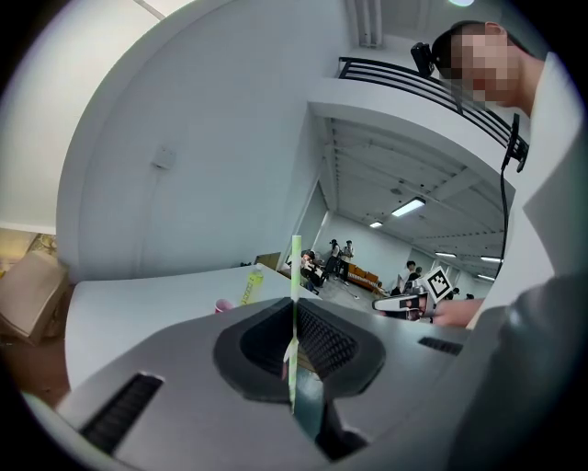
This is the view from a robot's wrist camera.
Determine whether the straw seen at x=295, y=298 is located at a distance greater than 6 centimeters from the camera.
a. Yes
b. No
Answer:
a.
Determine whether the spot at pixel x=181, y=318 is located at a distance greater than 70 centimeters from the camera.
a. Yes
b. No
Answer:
b.
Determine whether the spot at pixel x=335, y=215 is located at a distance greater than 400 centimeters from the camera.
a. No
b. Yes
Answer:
b.
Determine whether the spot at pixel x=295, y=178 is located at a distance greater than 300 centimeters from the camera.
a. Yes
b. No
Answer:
b.
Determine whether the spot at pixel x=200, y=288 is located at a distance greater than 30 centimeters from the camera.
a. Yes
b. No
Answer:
a.
